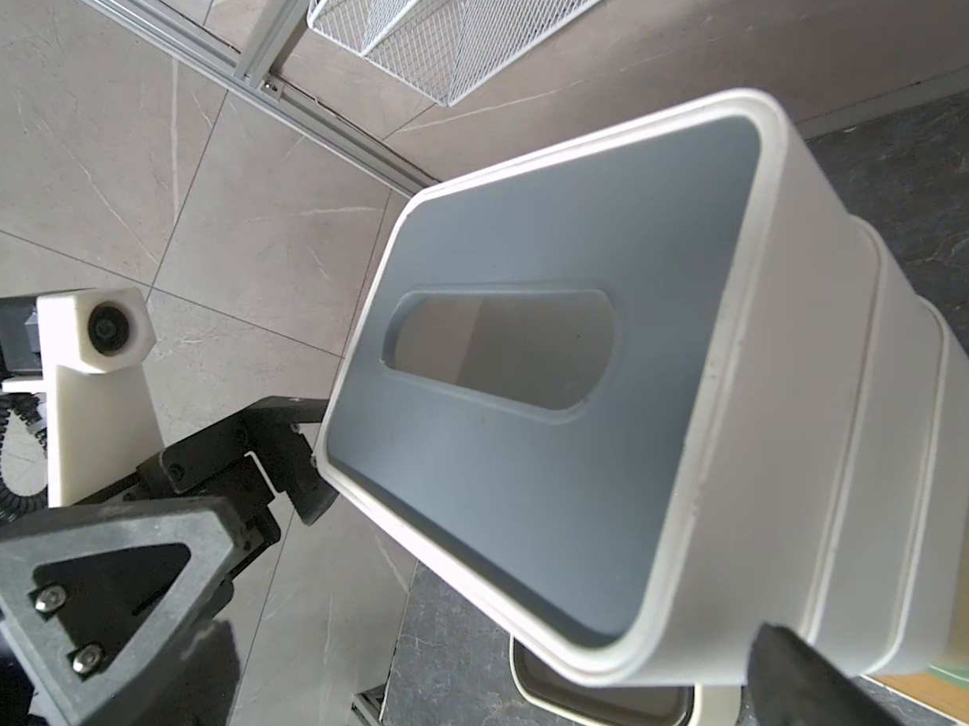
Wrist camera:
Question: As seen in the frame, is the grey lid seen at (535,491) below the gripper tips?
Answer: No

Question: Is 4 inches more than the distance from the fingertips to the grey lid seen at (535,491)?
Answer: Yes

